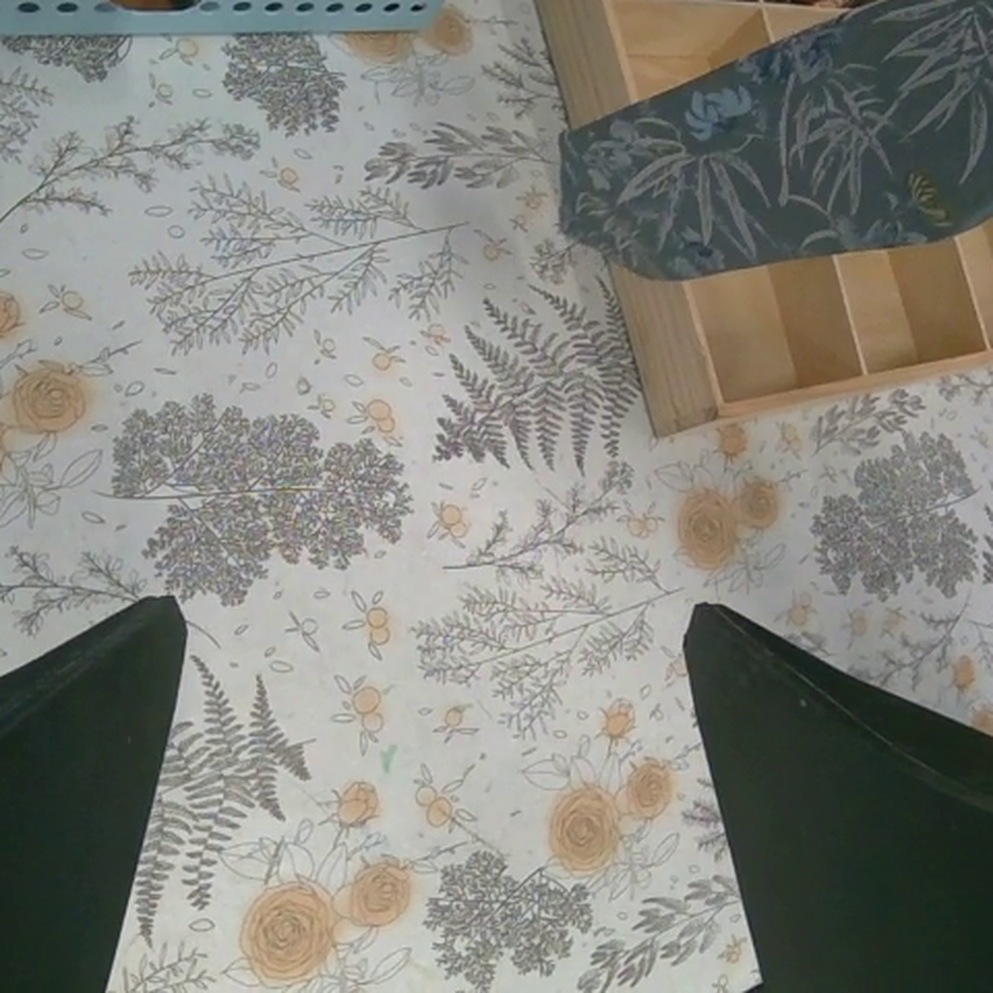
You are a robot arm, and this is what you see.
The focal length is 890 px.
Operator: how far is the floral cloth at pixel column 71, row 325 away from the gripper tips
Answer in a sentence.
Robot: From the end effector fingertips to the floral cloth at pixel column 71, row 325 it is 0.282 meters.
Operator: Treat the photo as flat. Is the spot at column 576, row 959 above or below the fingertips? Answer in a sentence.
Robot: The spot at column 576, row 959 appears below the fingertips in the photo.
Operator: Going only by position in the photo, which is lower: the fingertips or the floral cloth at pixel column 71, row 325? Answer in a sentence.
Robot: The fingertips are lower in the photo.
